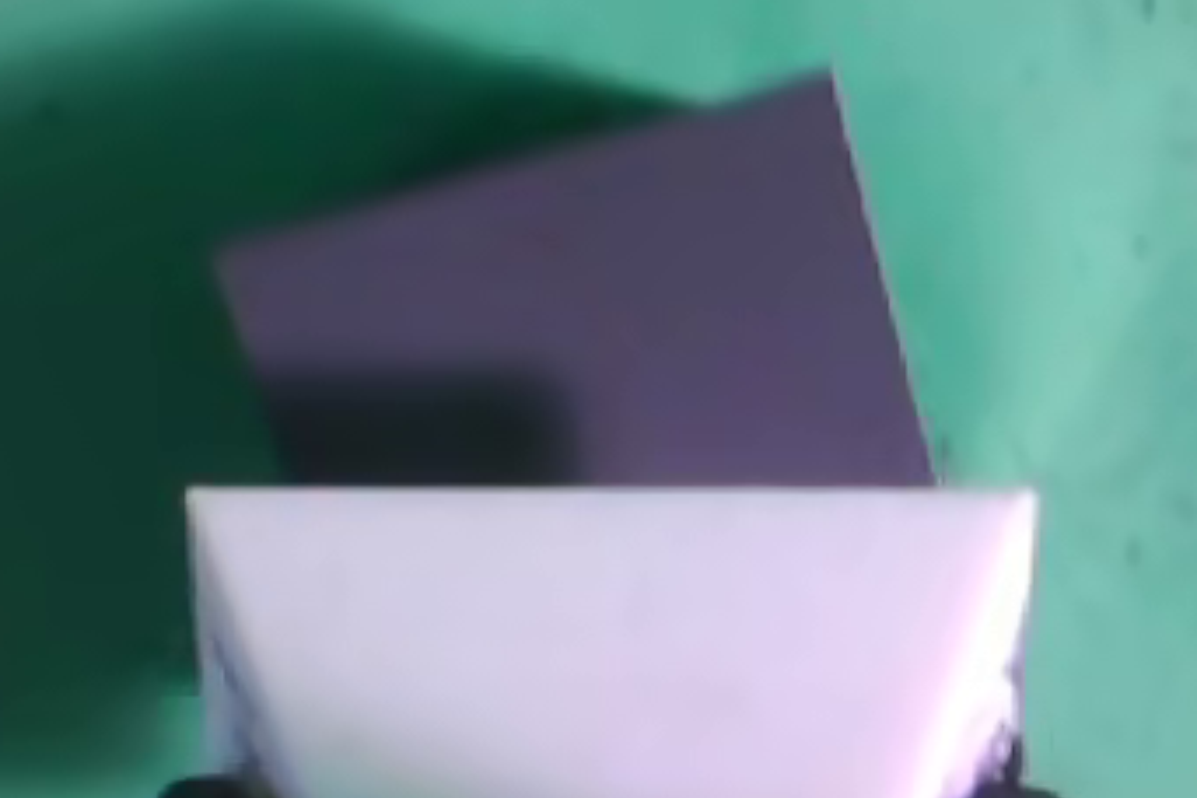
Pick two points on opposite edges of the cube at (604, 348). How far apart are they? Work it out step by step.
Physical size ≈ 5.6 cm
Edge pixels: (272, 434), (879, 278)
Size in pixels = √((879 − 272)² + (434 − 278)²) = 627 px
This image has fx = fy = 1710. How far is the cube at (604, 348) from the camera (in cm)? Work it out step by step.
Depth = focal length × physical size / size in pixels = 1710 × 5.6 / 627 = 15.3 cm
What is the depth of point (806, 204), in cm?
15.2
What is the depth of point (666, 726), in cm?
10.9
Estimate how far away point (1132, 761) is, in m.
0.227
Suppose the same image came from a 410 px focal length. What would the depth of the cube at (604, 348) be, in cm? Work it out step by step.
Depth = focal length × physical size / size in pixels = 410 × 5.6 / 627 = 3.7 cm
